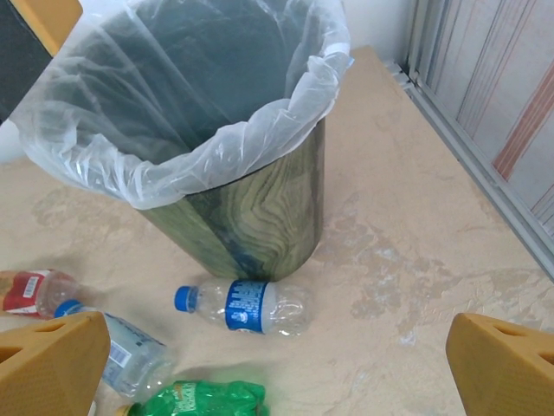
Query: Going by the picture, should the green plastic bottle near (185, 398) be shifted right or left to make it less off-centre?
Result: right
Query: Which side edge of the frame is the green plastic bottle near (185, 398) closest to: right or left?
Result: left
